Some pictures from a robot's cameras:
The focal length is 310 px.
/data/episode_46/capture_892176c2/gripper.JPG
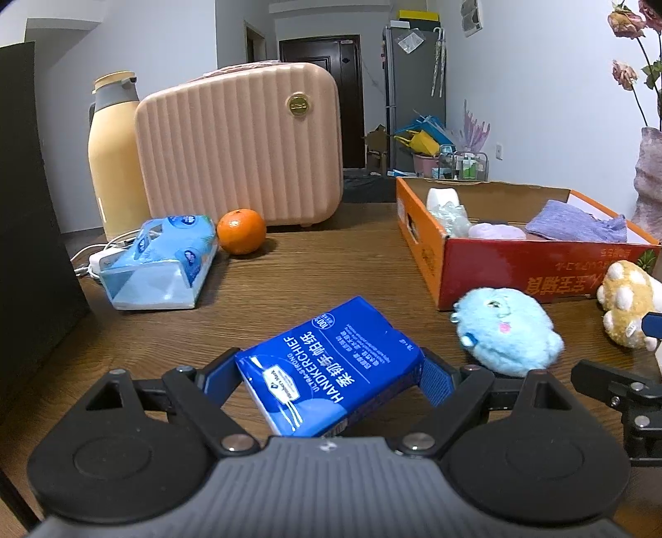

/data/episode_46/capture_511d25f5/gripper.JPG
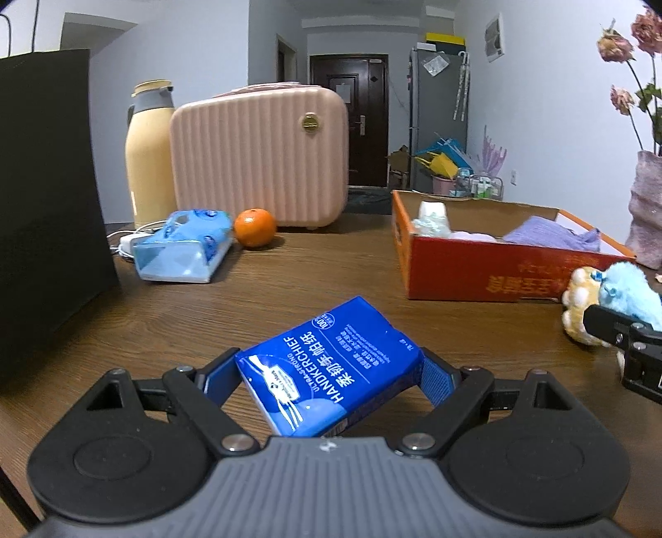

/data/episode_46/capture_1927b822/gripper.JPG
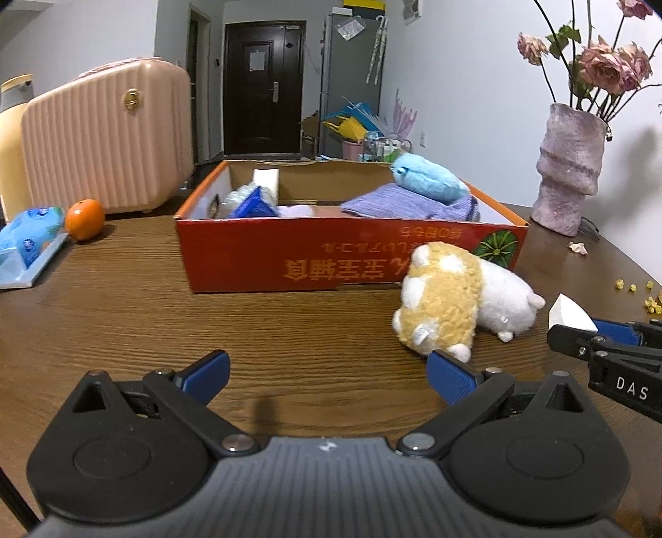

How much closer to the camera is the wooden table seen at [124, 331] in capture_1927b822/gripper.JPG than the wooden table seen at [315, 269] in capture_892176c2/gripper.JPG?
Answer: 135 mm.
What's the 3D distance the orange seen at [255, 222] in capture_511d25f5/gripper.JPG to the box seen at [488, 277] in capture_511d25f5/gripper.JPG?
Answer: 320 mm.
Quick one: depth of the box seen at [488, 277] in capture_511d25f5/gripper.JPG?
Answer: 295 mm.
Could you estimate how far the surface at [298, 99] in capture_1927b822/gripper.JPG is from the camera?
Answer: 4057 mm.
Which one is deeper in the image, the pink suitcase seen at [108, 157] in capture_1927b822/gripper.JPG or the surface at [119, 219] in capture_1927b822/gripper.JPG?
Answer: The surface at [119, 219] in capture_1927b822/gripper.JPG.
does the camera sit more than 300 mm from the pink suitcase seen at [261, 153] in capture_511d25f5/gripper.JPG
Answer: Yes.
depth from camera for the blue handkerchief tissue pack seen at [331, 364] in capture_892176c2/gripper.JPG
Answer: 128 mm.
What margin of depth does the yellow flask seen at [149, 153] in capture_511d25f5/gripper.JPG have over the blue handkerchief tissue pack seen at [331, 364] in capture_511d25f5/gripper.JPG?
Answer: 362 mm.
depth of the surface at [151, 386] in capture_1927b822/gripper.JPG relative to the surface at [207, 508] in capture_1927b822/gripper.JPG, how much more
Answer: 42 mm.
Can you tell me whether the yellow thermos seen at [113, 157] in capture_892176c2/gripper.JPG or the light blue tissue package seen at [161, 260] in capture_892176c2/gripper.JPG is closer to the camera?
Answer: The light blue tissue package.
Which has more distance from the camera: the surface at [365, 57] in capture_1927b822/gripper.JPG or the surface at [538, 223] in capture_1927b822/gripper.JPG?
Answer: The surface at [365, 57] in capture_1927b822/gripper.JPG.
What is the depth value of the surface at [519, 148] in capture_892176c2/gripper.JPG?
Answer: 1338 mm.
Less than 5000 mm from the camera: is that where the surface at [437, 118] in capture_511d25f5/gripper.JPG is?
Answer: Yes.
